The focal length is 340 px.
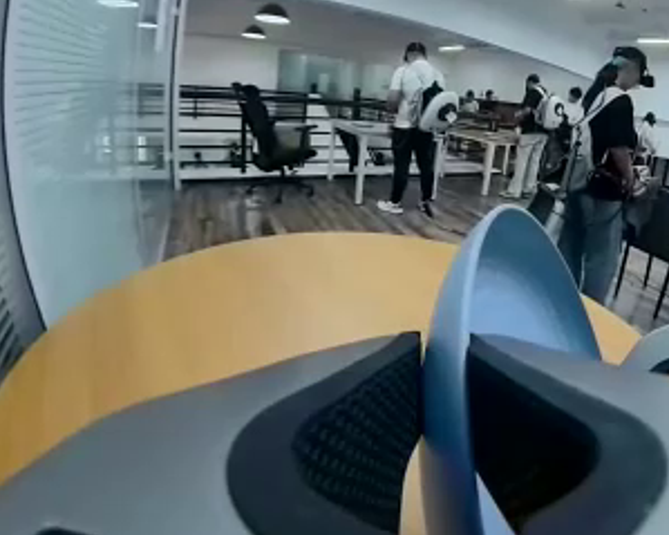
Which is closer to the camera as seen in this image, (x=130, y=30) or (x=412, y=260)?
(x=412, y=260)

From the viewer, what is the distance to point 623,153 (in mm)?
1061

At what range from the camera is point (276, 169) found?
10.183 feet

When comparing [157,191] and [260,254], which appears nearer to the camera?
[260,254]

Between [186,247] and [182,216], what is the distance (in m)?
0.560

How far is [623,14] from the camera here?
331.6 centimetres

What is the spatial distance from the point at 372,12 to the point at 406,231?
2.668m

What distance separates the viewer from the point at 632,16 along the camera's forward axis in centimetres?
329.3

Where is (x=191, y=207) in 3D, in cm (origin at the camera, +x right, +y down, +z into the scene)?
(-126.3, -47.7, 297.4)

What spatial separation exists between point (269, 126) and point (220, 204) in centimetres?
81.8

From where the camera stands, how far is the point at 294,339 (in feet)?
1.804

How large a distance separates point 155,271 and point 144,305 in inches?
4.33

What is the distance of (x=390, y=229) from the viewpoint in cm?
274.4

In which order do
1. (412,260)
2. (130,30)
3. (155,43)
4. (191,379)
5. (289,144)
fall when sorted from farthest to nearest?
(289,144) > (155,43) > (130,30) > (412,260) > (191,379)

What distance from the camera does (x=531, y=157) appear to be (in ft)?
10.628

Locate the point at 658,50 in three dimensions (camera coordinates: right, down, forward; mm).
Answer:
(5806, -3673, 3415)

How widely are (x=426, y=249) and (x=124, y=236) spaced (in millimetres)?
1142

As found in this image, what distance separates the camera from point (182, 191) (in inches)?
129.05

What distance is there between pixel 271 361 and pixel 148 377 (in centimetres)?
16.5

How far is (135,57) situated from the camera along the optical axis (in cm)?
123.4

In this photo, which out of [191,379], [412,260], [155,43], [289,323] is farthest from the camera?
[155,43]

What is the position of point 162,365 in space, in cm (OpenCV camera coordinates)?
(-23.7, 14.0, 47.9)

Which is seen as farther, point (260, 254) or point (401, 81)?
point (401, 81)
